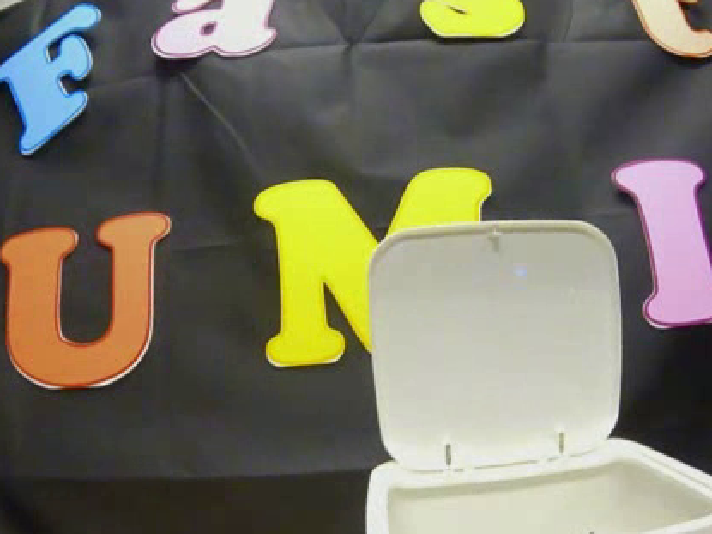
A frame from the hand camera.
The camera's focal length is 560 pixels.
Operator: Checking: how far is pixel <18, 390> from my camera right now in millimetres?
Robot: approx. 668 mm
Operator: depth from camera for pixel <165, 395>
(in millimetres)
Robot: approx. 673 mm
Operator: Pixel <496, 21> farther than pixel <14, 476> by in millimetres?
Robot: approx. 221 mm
